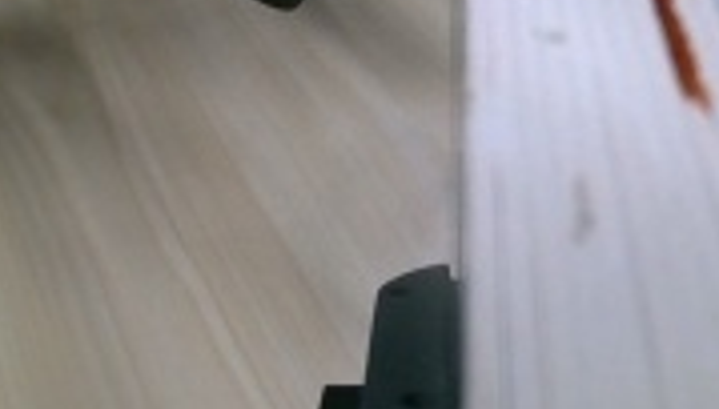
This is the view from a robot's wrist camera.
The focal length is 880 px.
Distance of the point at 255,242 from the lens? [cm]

22.6

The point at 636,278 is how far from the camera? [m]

0.073

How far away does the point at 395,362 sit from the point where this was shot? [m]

0.089

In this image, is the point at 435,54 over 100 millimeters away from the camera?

yes

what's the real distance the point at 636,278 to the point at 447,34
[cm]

20.5

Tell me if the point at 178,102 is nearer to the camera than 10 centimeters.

no

